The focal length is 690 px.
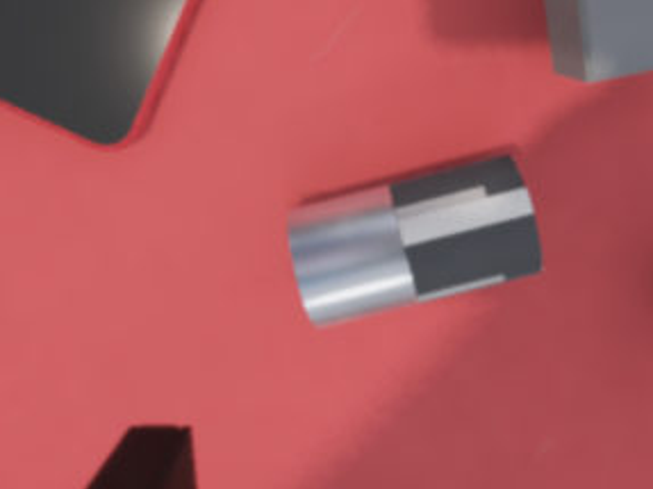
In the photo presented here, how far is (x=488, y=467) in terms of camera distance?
226mm

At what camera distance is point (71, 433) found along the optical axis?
227 mm

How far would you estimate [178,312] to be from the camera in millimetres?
212

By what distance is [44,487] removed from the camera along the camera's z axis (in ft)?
0.766

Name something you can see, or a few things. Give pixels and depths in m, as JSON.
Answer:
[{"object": "battery", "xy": [415, 242], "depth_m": 0.168}]

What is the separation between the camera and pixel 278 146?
19.4 centimetres

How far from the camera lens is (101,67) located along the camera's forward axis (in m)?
0.181

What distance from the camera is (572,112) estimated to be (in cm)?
18.8

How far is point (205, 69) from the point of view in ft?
0.617
